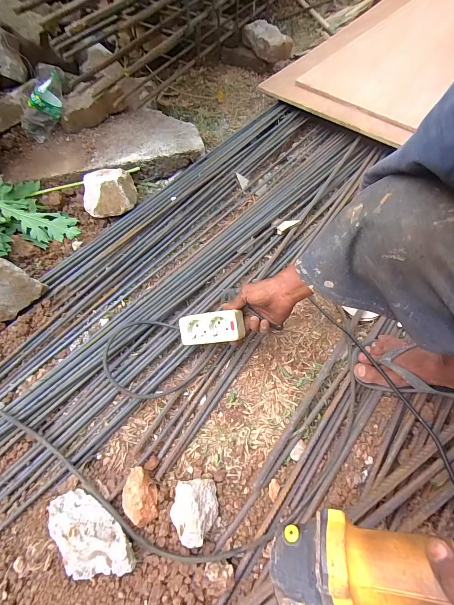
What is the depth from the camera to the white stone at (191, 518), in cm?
43.2
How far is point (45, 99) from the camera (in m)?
0.723
